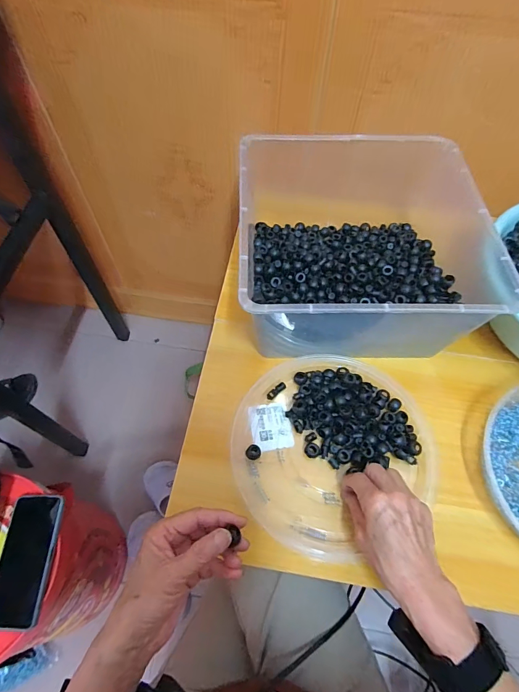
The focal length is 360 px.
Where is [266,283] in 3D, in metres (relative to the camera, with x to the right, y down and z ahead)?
(0.009, -0.084, 0.496)

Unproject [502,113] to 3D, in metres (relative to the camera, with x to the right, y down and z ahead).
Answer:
(0.345, -0.331, 0.540)

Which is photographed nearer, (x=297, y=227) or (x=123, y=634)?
(x=123, y=634)

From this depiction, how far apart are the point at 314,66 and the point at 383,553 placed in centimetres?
59.8

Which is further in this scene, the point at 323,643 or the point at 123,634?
the point at 323,643

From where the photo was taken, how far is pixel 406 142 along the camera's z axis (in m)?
0.552

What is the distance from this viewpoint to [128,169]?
0.744 metres

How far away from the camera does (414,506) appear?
0.342m

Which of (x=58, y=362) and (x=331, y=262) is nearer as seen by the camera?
(x=331, y=262)

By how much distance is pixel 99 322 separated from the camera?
3.559 feet

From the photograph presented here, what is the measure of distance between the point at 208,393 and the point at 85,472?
61.6 centimetres

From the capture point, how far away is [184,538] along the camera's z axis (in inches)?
12.34

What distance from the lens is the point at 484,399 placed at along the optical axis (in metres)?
0.480

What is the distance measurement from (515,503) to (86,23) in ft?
2.653

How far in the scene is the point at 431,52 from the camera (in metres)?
0.486

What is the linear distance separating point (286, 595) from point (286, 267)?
0.404m

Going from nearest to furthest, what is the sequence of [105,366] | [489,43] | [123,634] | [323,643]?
1. [123,634]
2. [323,643]
3. [489,43]
4. [105,366]

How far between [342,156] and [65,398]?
0.891 meters

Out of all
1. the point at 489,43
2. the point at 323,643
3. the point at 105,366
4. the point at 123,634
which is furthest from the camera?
the point at 105,366

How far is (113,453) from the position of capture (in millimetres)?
942

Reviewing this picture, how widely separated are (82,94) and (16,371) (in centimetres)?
75.3

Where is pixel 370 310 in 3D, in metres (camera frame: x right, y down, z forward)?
(0.113, -0.035, 0.376)

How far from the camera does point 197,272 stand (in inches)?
39.88
